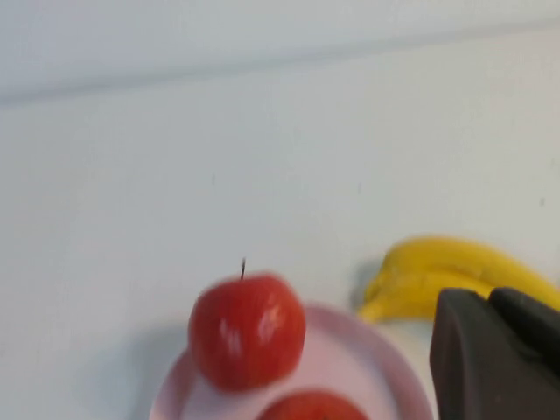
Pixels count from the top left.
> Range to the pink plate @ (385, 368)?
38.8 cm
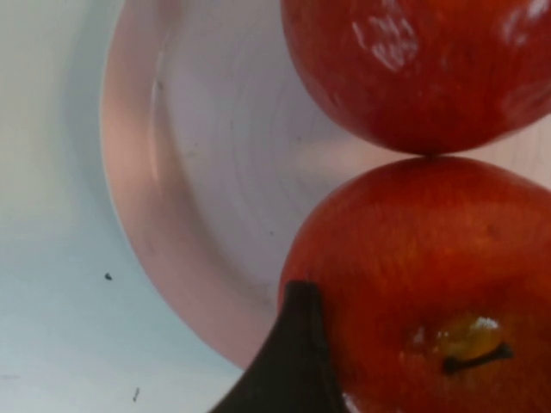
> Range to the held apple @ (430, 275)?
9.6 cm
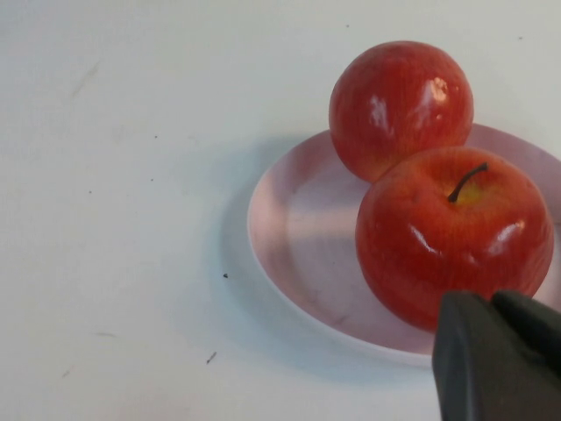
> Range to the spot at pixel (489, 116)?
38.5 cm
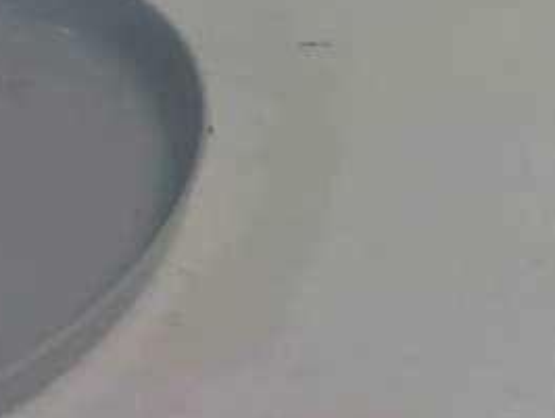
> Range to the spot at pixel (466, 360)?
27.9 cm
